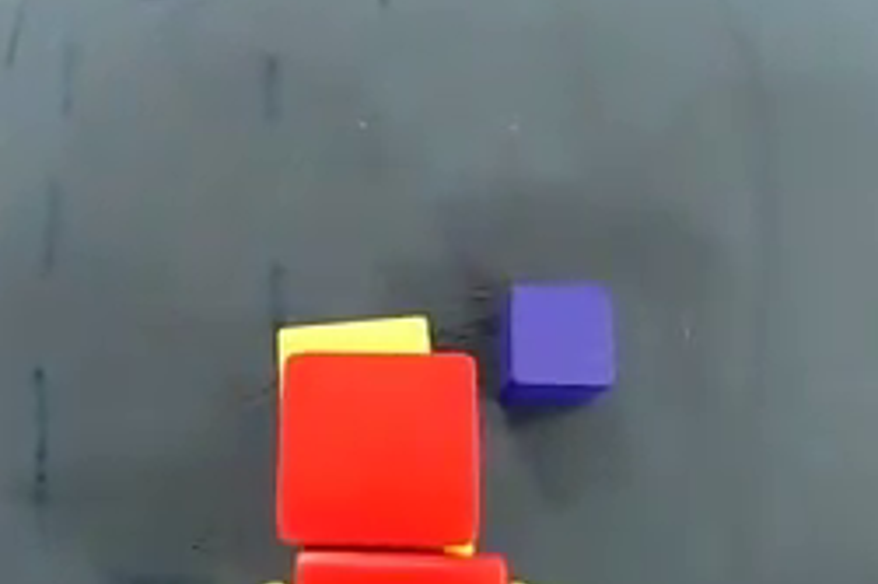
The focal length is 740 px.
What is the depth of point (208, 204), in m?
0.255
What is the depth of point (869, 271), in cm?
25.2
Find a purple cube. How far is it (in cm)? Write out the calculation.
Pixel: (557, 337)
Edge pixels: (557, 285), (557, 403)
Span in pixels = 403 - 285 = 118 px
Physical span ≈ 3.5 cm
Distance from the camera = focal length · physical span / span in pixels = 740 · 3.5 / 118 = 21.9 cm
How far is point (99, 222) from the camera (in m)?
0.252
